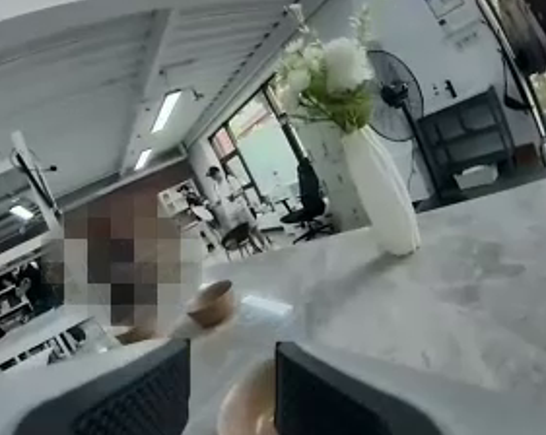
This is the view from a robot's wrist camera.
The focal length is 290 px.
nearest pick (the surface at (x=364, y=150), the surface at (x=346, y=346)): The surface at (x=346, y=346)
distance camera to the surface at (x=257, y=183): 5.771 metres
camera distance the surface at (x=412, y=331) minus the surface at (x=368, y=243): -0.287 metres
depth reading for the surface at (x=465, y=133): 2.599 metres
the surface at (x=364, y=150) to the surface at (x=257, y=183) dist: 5.370 metres
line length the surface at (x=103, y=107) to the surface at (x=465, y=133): 4.224 metres
